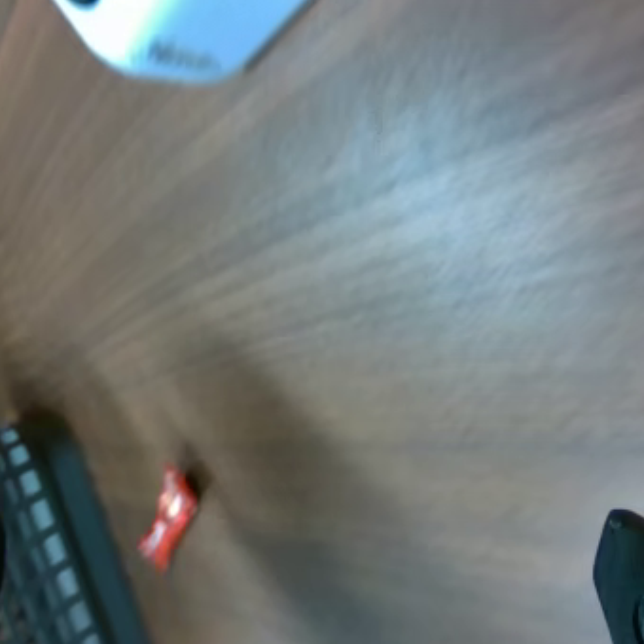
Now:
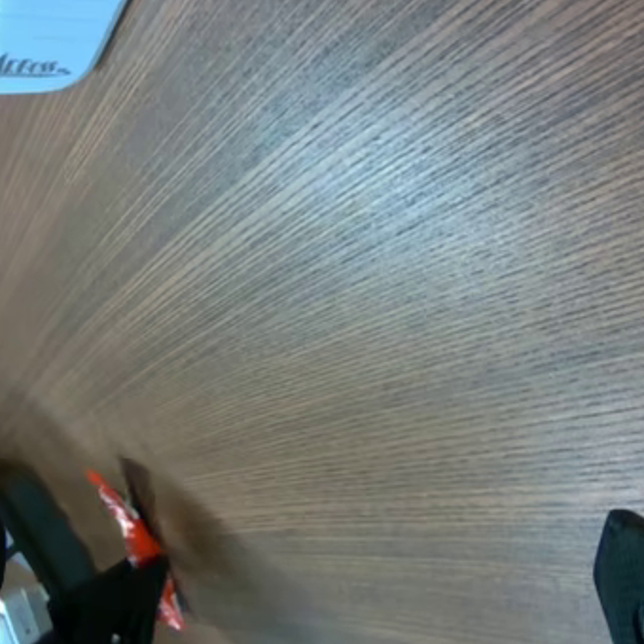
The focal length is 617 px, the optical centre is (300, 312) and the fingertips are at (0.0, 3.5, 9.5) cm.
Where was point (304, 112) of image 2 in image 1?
[451, 159]
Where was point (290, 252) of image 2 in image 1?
[402, 284]
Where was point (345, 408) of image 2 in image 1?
[419, 441]
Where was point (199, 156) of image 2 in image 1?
[332, 171]
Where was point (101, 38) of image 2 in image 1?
[259, 44]
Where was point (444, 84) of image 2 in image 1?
[608, 167]
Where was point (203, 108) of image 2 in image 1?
[348, 128]
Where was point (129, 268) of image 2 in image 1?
[228, 259]
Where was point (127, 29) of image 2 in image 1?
[290, 40]
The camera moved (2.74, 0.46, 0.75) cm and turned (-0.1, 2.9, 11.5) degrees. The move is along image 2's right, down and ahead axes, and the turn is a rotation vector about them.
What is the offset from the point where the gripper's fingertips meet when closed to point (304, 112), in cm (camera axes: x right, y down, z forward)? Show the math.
In image 1: (451, 159)
Lens distortion: small
With the camera's turn undone = (451, 159) rotated by (0.1, -2.9, -11.5) degrees = (385, 136)
Disparity in x = 385 − 304 = 81 px
Pixels from centre = 385 − 300 = 85 px
Depth = (focal length × move right − pixels from centre × move ahead) ÷ disparity = (617 × 2.74 − 85 × 0.75) ÷ 81 = (1690.58 − 63.75) ÷ 81 = 1626.83 ÷ 81 = 20.1 cm
Right of the camera = (x − centre x) × depth ÷ focal length = (304 − 300) × 20.1 ÷ 617 = 0.1 cm
Down from the camera = (y − centre y) × depth ÷ focal length = (112 − 312) × 20.1 ÷ 617 = -6.5 cm
Offset = (right, down, depth) − fingertips = (0.1, -6.5, 20.1) − (0.0, 3.5, 9.5) = (0.1, -10.0, 10.6) cm
Between the fingers? no
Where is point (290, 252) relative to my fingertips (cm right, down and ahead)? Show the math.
In image 1: (402, 284)
Lens distortion: small
With the camera's turn undone = (402, 284) rotated by (0.1, -2.9, -11.5) degrees = (363, 267)
Disparity in x = 363 − 290 = 73 px
Pixels from centre = 363 − 300 = 63 px
Depth = (focal length × move right − pixels from centre × move ahead) ÷ disparity = (617 × 2.74 − 63 × 0.75) ÷ 73 = (1690.58 − 47.25) ÷ 73 = 1643.33 ÷ 73 = 22.5 cm
Right of the camera = (x − centre x) × depth ÷ focal length = (290 − 300) × 22.5 ÷ 617 = -0.4 cm
Down from the camera = (y − centre y) × depth ÷ focal length = (252 − 312) × 22.5 ÷ 617 = -2.2 cm
Offset = (right, down, depth) − fingertips = (-0.4, -2.2, 22.5) − (0.0, 3.5, 9.5) = (-0.4, -5.7, 13.0) cm
Between the fingers? no
